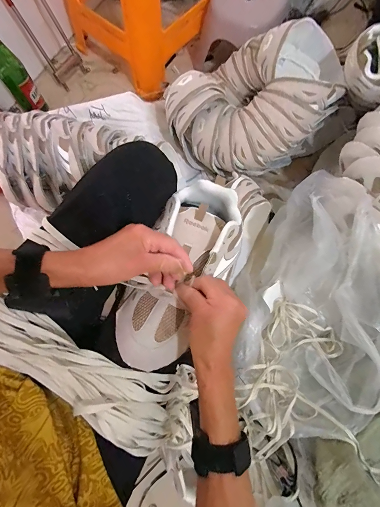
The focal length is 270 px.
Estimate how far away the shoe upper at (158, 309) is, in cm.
34.7
